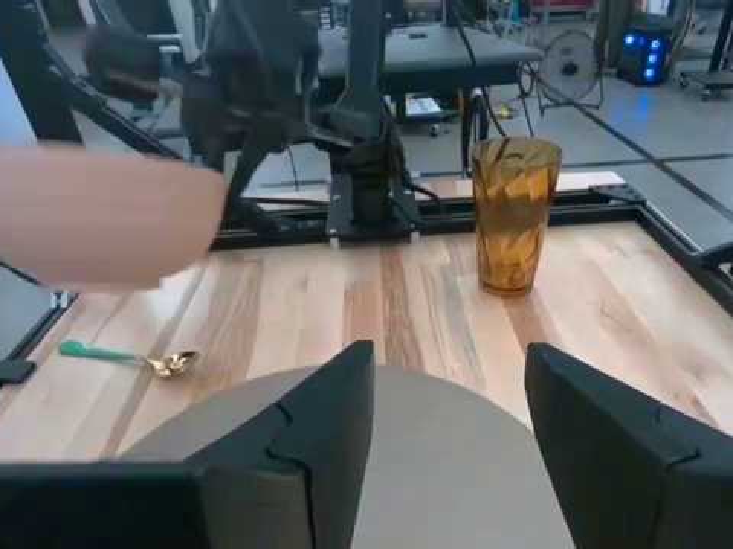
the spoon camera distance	18.2 in.
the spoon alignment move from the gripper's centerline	8.9 in left, 7.3 in down.
